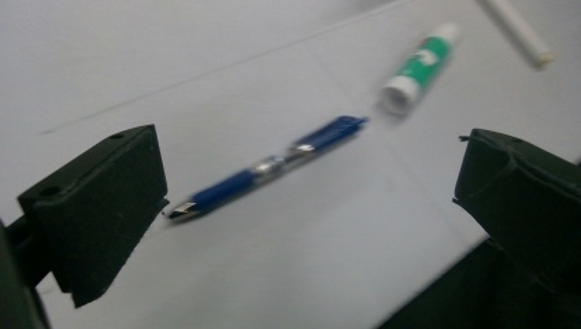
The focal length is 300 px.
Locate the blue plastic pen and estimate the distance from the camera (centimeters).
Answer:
(267, 166), 18.8 centimeters

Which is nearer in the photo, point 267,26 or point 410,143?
point 410,143

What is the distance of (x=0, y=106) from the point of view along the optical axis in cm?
18.8

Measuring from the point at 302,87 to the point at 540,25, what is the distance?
270 millimetres

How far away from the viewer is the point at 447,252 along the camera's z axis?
18.7 centimetres

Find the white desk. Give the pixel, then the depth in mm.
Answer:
(136, 62), 217 mm

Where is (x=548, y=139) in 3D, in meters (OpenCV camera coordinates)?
(0.209, -0.021, 0.238)

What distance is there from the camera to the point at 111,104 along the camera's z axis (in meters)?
0.199

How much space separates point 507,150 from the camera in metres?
0.071

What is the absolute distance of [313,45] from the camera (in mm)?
248

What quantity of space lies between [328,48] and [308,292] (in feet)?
0.621

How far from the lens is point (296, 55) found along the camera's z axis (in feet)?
0.790

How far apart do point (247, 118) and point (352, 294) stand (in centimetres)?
13.1

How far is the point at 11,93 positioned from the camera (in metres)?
0.192

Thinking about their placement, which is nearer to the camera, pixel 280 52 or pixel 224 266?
pixel 224 266

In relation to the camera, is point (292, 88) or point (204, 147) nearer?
point (204, 147)

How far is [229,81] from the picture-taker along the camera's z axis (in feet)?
0.724

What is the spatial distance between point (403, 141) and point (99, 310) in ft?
0.698

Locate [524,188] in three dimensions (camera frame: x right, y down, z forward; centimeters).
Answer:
(5.2, 0.5, 6.5)
